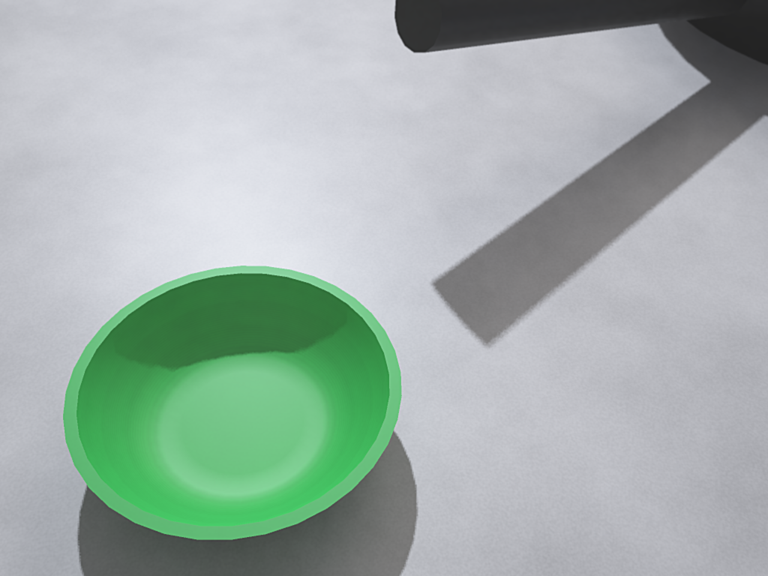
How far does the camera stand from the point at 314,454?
0.191 metres

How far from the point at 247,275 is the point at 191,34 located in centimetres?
17.8

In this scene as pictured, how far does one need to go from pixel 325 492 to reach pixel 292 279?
0.064 m

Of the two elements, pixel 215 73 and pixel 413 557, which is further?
pixel 215 73

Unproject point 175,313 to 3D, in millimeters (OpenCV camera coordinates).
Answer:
(-57, 7, 208)

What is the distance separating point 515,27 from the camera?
0.785 feet

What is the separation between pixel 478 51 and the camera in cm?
34.1

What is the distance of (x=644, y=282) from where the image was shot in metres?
0.245

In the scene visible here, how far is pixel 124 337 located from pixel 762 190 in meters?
0.229

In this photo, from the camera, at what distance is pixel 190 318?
0.689ft

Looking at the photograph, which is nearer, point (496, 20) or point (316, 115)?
point (496, 20)

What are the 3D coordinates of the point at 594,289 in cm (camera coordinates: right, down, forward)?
(6.7, 0.1, 24.1)

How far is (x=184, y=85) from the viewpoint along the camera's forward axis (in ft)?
1.024

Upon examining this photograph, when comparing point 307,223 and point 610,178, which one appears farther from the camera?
point 610,178

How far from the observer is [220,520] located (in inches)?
6.71

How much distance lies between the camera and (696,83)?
330 millimetres

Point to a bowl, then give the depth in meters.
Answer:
[232, 402], 0.201 meters

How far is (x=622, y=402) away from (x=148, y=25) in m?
0.266
